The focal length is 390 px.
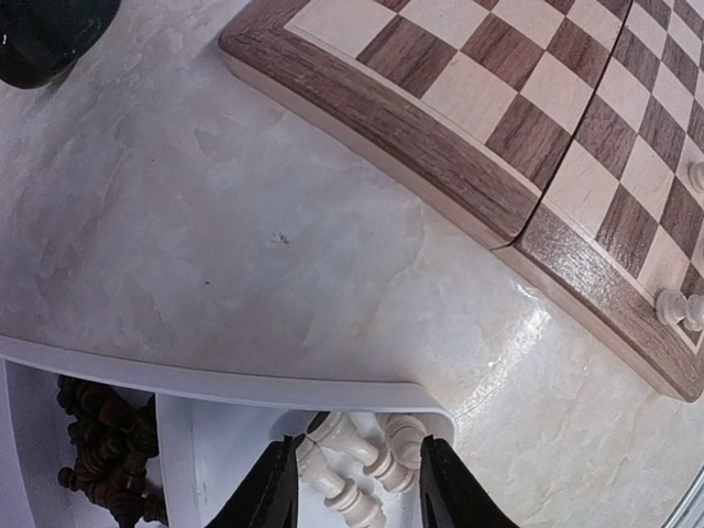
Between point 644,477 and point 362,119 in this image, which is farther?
point 644,477

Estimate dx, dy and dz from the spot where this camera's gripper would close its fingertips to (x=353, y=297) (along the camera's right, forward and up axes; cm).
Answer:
(-0.1, 6.1, 3.7)

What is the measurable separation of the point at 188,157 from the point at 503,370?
16.6cm

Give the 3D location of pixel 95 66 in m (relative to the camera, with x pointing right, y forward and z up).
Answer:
(-0.136, 0.155, 0.104)

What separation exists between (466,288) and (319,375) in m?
0.071

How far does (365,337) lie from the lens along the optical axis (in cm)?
15.5

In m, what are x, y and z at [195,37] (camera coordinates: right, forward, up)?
(-0.078, 0.158, 0.111)

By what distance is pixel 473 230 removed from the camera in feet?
0.486

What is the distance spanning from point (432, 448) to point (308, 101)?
0.122 metres

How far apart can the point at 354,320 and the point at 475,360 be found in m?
0.055

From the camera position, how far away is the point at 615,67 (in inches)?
5.54

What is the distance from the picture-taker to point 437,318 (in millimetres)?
157

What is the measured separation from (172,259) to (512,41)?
0.173 m

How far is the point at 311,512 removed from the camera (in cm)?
14.8

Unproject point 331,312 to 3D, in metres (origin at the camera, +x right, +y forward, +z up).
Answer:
(-0.009, 0.155, -0.019)

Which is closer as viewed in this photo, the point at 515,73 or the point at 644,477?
the point at 515,73

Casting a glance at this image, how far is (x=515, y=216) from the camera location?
0.134 meters

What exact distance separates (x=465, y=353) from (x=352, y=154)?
0.316 ft

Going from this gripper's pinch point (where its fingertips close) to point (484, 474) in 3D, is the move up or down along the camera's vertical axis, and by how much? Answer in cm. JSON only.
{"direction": "down", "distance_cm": 4.6}

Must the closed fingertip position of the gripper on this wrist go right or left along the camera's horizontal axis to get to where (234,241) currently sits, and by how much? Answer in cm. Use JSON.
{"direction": "left", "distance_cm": 5.0}

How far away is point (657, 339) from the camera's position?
0.136m

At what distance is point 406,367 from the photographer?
155 millimetres

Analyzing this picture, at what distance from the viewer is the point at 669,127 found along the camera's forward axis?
141mm

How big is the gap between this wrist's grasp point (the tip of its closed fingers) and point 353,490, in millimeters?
63
